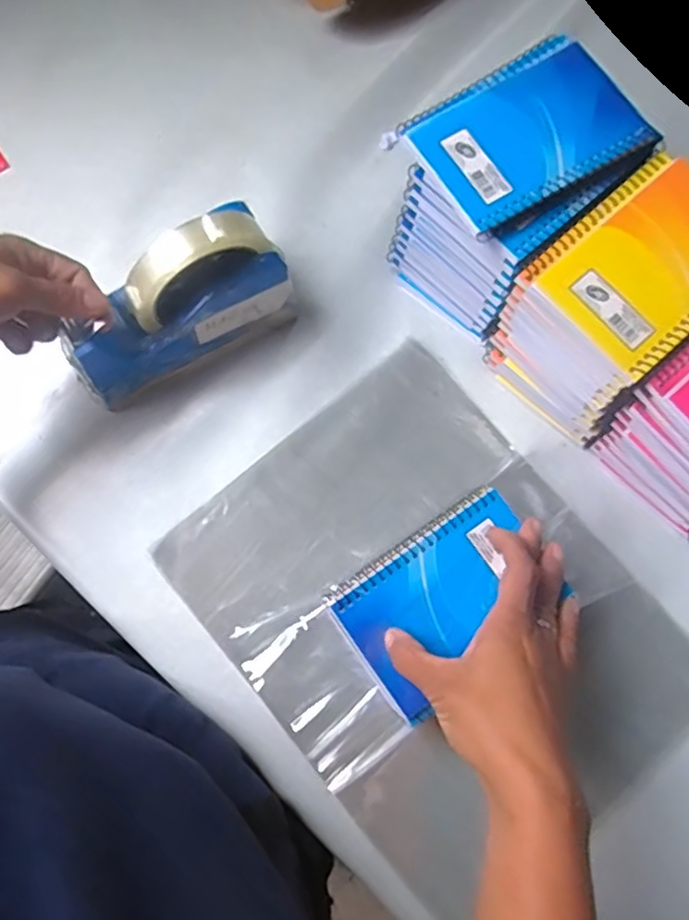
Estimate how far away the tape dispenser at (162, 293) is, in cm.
42.4
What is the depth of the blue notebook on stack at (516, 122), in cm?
39.0
